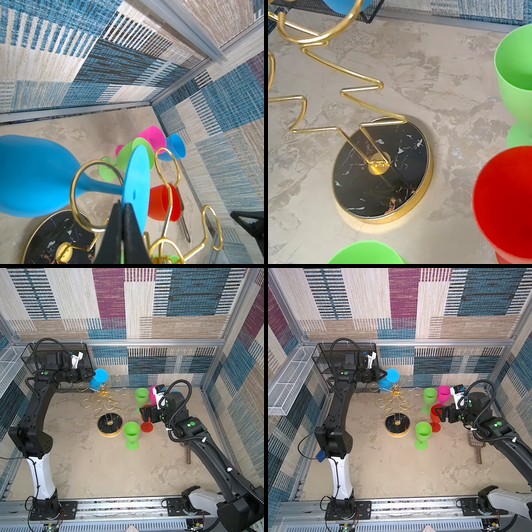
Of the spot at (x=366, y=44) and the spot at (x=360, y=248), the lower depth value goes to the spot at (x=360, y=248).
The estimated depth of the spot at (x=295, y=250) from the camera is 456 mm.
The distance from the camera to the spot at (x=380, y=41) is 617 mm.
The z-distance from the camera to the spot at (x=451, y=25) is 590 mm.
